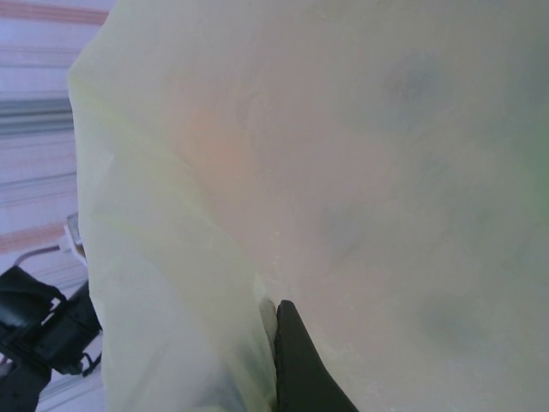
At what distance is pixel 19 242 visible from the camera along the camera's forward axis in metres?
0.66

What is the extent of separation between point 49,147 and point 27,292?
0.46 meters

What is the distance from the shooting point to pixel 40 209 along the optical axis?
27.10 inches

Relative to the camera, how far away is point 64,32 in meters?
0.54

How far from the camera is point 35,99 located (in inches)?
27.21

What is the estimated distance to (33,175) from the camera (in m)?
0.69

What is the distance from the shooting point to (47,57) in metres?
0.58

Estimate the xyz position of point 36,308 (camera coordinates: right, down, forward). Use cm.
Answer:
(-26.3, 11.6, 37.3)

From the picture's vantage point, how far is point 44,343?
0.37 metres

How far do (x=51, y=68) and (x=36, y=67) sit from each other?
24 mm

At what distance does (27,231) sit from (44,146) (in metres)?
0.18

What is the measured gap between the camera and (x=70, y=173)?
726 millimetres

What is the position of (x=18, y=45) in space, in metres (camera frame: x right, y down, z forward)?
(-0.408, -0.254, 0.539)

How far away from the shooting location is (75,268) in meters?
0.70

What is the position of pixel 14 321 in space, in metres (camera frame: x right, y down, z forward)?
(-0.274, 0.125, 0.356)
